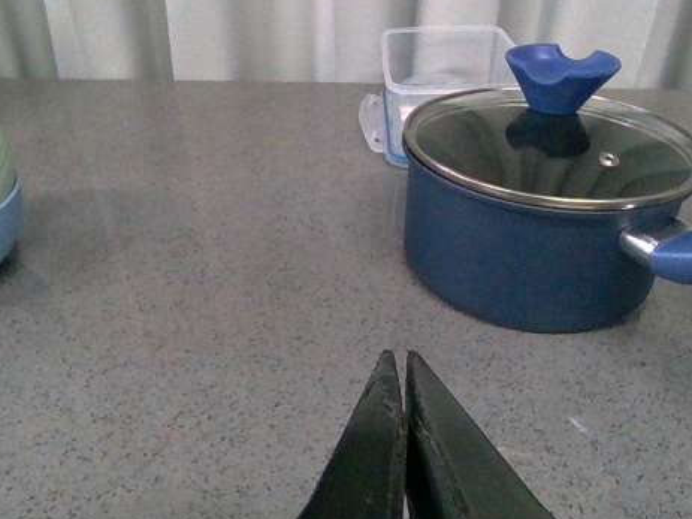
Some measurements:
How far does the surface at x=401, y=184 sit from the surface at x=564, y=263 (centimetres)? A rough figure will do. 21 cm
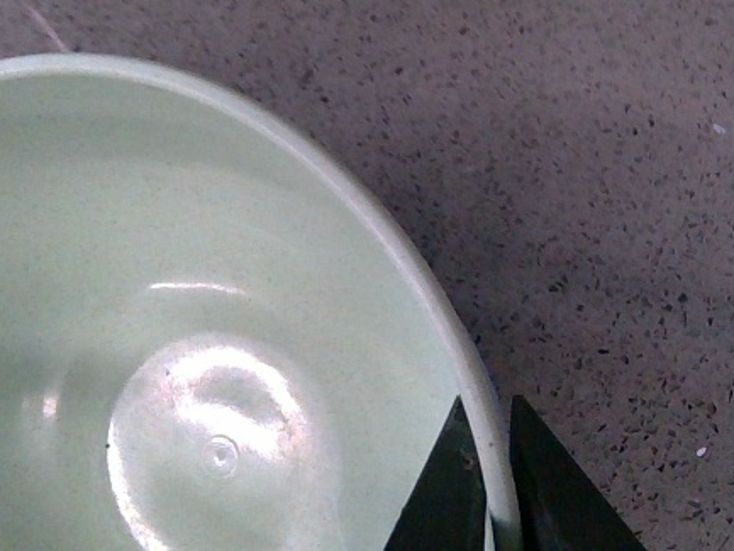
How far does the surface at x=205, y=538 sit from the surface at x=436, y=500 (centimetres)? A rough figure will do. 9 cm
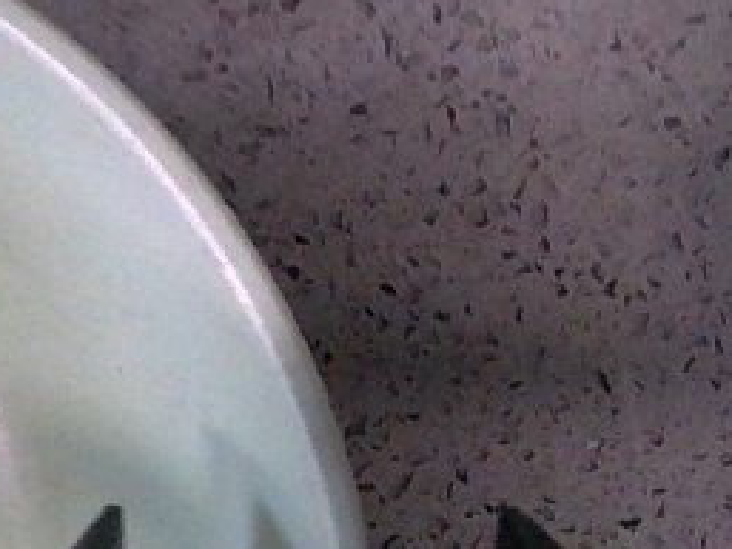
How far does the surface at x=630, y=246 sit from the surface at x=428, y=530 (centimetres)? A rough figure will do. 4 cm
